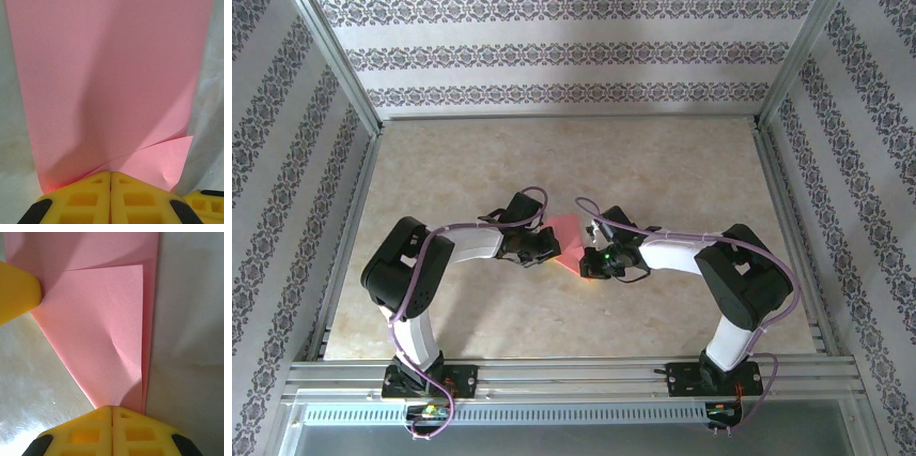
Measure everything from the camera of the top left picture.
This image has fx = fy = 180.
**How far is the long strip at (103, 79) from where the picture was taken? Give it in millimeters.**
77

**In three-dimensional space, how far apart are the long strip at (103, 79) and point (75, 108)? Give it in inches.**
0.7

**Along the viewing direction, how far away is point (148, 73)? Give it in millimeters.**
91

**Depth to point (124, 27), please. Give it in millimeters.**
76

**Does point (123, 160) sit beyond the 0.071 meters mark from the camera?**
Yes.

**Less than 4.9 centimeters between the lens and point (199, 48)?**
No.

